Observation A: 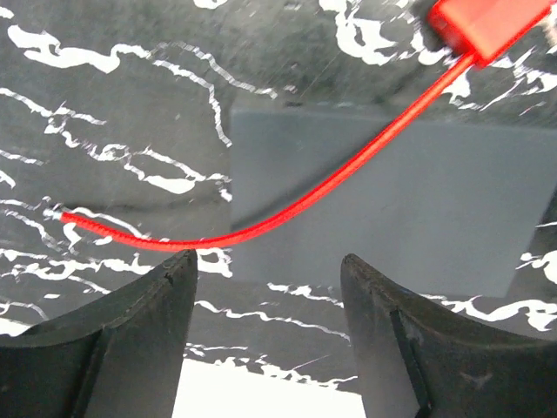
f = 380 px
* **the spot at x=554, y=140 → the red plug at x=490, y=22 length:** 0.064 m
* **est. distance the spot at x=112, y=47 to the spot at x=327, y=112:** 0.108 m
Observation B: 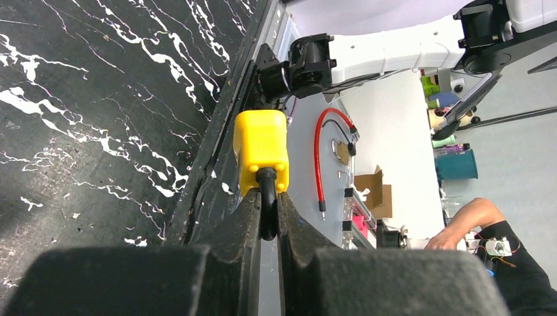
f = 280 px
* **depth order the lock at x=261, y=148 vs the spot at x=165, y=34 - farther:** the spot at x=165, y=34
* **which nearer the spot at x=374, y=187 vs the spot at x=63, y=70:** the spot at x=63, y=70
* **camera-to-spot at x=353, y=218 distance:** 0.898 m
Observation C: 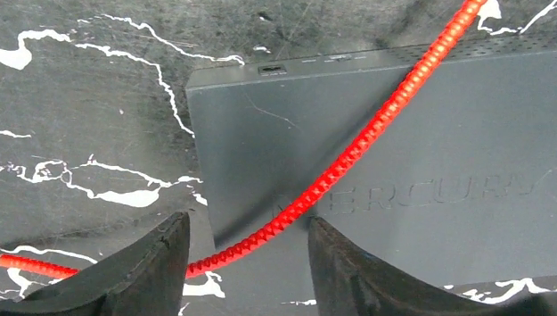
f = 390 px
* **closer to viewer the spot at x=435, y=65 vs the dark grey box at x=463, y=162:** the spot at x=435, y=65
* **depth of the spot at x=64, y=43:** 0.137 m
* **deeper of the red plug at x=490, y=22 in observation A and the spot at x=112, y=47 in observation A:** the spot at x=112, y=47 in observation A
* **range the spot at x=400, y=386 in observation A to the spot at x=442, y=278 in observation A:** 0.146 m
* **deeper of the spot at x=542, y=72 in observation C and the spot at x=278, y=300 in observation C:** the spot at x=278, y=300 in observation C
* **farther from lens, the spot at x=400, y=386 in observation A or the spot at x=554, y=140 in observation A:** the spot at x=554, y=140 in observation A
